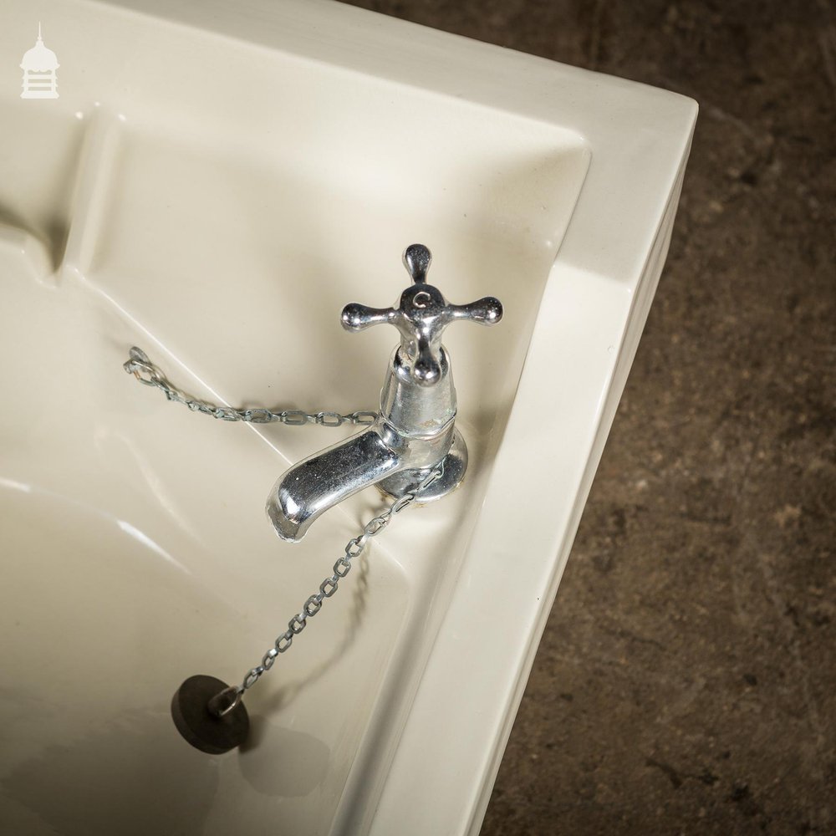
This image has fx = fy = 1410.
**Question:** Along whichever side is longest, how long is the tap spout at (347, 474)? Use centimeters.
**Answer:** I'd say 9.7 cm.

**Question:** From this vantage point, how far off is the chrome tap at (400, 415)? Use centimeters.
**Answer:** Close to 66.1 cm.

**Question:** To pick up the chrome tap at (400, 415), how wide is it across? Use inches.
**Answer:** The chrome tap at (400, 415): about 3.3 in.

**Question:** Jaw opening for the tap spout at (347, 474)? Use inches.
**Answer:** Looks like 1.0 in.

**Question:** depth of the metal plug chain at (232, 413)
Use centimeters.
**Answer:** 74.8 cm from the camera.

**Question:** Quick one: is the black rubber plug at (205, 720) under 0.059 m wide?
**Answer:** yes

